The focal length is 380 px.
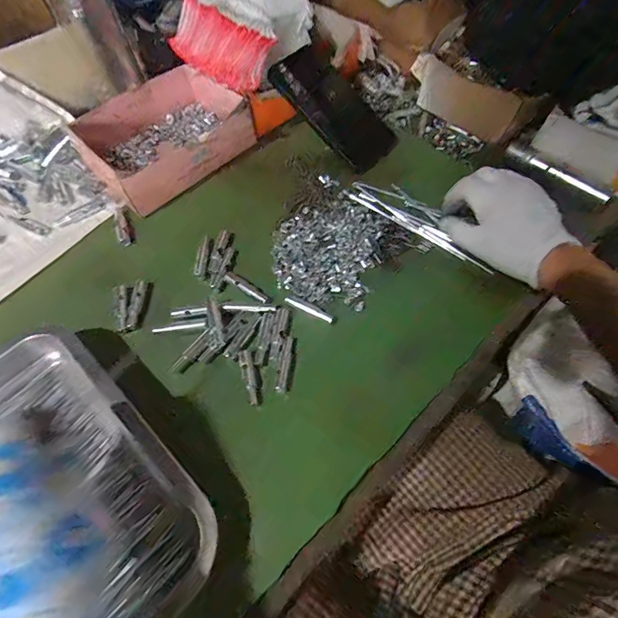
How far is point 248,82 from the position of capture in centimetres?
42.8

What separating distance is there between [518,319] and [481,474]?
0.595 ft

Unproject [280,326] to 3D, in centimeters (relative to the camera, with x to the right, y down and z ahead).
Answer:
(-2.7, 1.6, 36.2)

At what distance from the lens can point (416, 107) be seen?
0.493 meters

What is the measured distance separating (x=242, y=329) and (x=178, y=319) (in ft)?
0.205

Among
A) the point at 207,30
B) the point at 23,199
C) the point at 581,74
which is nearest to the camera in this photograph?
the point at 581,74

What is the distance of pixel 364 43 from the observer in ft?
1.617

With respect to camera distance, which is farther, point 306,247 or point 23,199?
point 23,199

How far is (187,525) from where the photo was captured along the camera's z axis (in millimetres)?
257

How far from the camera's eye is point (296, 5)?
0.447 m

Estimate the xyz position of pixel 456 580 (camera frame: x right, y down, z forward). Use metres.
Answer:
(0.135, 0.249, 0.352)

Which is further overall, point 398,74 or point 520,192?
point 398,74

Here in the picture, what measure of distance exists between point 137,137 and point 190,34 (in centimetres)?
14.2

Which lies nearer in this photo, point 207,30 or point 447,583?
point 447,583

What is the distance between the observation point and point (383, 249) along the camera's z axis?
0.406 metres

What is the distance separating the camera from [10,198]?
17.67 inches

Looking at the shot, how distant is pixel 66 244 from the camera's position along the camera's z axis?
0.429 metres

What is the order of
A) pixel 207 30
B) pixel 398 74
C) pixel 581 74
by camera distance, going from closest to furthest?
pixel 581 74
pixel 207 30
pixel 398 74

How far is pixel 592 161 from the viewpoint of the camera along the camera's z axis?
1.351 ft

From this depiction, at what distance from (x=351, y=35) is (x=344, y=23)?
16 mm

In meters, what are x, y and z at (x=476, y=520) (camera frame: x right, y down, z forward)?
(0.173, 0.218, 0.395)

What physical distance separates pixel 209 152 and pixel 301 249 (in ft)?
0.505

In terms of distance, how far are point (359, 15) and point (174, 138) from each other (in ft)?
0.910
